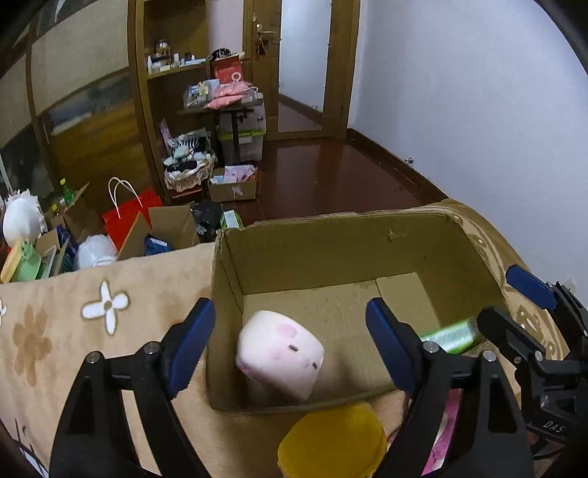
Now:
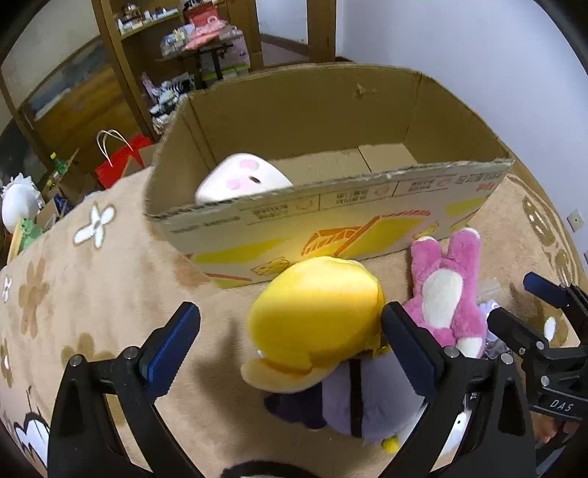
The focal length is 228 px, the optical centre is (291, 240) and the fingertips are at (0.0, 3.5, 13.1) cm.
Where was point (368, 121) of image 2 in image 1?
[390, 259]
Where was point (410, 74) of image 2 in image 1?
[439, 216]
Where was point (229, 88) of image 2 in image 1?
[266, 230]
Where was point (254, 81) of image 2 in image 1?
[292, 226]
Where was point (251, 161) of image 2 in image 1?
[289, 328]
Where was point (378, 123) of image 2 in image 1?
[398, 260]
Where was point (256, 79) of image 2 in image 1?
[294, 224]
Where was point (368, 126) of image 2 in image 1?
[389, 262]
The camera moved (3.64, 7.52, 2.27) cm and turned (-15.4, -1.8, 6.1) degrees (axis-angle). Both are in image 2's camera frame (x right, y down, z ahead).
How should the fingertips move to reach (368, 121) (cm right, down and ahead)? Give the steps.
In image 1: (390, 259)
Lens distortion: too large to triangulate
Estimated depth ≈ 21.7 cm
Right of the camera ≈ 8.6 cm
Down from the camera ≈ -13.1 cm
Offset = (right, down, depth) - fingertips = (8.6, -13.1, 21.7) - (0.0, 3.5, 13.1) = (8.6, -16.6, 8.6) cm
Would the fingertips close on that exact spot? no
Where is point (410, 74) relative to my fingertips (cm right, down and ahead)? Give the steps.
In image 1: (439, 216)
Lens distortion: too large to triangulate
Estimated depth ≈ 16.3 cm
Right of the camera ≈ 12.3 cm
Down from the camera ≈ -17.2 cm
Offset = (right, down, depth) - fingertips = (12.3, -17.2, 16.3) - (0.0, 3.5, 13.1) = (12.3, -20.7, 3.2) cm
Would the fingertips close on that exact spot? no
